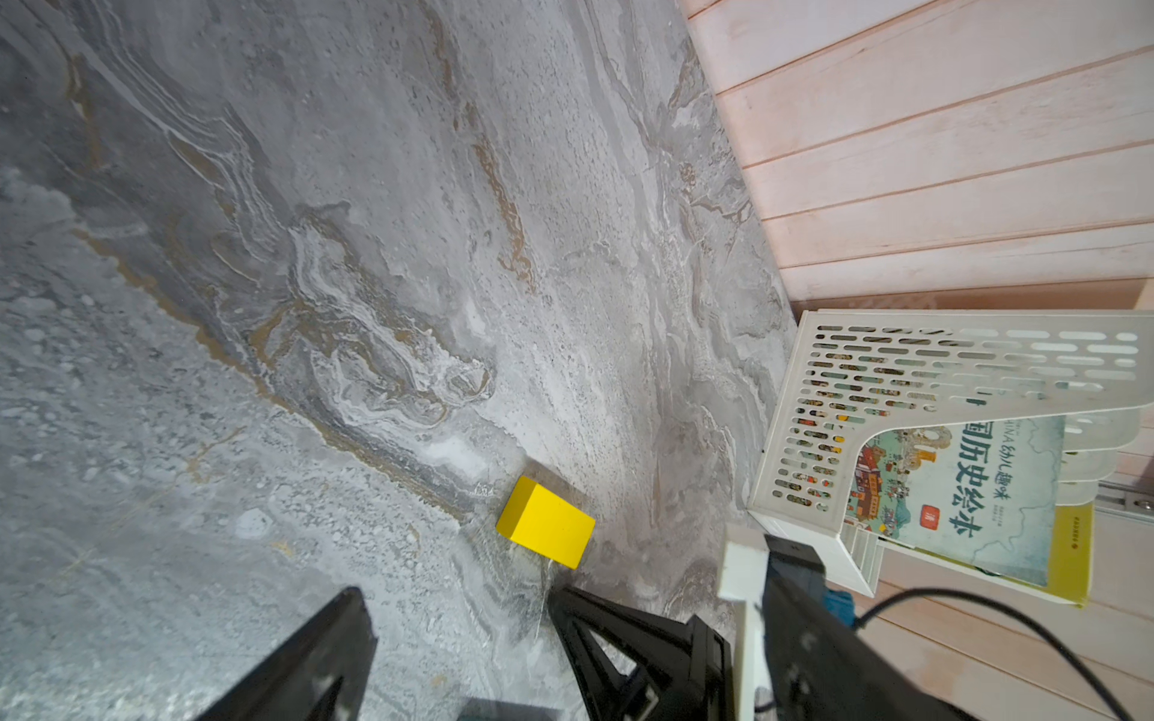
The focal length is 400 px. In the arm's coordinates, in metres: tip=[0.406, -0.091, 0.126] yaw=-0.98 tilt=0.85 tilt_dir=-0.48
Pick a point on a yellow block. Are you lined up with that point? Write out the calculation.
Yellow block: at (543, 524)
Going straight down, the gripper lands at: (384, 475)
Offset right in the picture ≈ 0.077 m
Offset up in the picture ≈ -0.042 m
Picture right, in the arm's axes = (cos(yaw), sin(yaw)) = (cos(-0.98), sin(-0.98)) = (0.557, -0.830)
Picture up, in the arm's axes = (-sin(yaw), cos(yaw)) = (0.830, 0.557)
Move = offset right * picture right + offset up * picture up = 0.077 * (0.557, -0.830) + (-0.042) * (0.830, 0.557) = (0.008, -0.087) m
New position = tip + move = (0.406, -0.091) + (0.008, -0.087) = (0.414, -0.178) m
Length of the move = sqrt(0.008^2 + (-0.087)^2) = 0.087 m
Lined up (within 0.02 m)? 0.087 >= 0.02, so no
